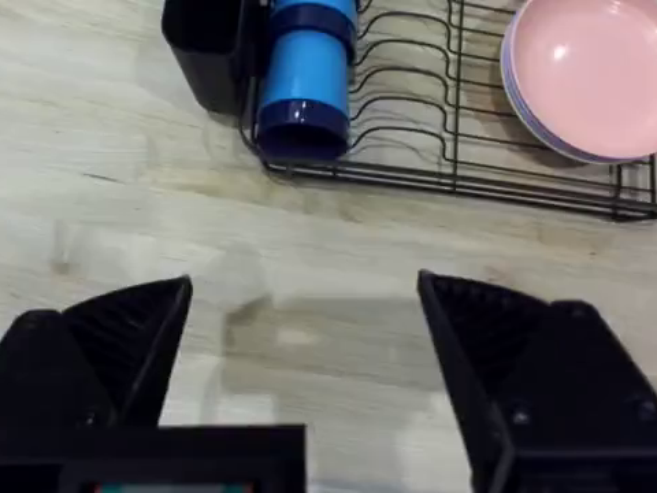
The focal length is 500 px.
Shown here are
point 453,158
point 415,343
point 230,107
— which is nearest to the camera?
point 230,107

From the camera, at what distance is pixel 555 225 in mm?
485

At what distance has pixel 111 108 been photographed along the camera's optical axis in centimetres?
44.6

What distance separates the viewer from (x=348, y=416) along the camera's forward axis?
43.0 cm

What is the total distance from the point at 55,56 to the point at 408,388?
17.30 inches

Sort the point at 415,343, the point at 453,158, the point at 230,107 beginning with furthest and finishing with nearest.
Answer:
the point at 453,158 → the point at 415,343 → the point at 230,107

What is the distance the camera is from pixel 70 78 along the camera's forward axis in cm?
44.6

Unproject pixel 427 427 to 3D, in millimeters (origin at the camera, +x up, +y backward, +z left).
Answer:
(-156, -438, -84)

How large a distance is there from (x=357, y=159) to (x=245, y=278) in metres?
0.152

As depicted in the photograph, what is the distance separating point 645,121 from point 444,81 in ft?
0.594

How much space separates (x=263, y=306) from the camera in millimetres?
435

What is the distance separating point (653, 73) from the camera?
1.573 ft

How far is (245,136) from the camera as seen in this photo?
458 millimetres

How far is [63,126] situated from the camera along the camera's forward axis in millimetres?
438

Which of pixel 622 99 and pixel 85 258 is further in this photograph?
pixel 622 99

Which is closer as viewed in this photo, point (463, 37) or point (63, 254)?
point (63, 254)

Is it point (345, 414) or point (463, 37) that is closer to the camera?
point (345, 414)

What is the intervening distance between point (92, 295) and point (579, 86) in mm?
476

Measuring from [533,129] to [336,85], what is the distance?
0.594ft

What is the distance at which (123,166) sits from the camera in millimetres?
439

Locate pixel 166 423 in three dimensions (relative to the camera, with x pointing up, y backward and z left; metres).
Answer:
(-0.148, -0.411, 0.135)

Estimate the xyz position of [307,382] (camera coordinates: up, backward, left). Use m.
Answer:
(-0.117, -0.430, 0.019)

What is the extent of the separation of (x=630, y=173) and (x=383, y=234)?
0.252 metres
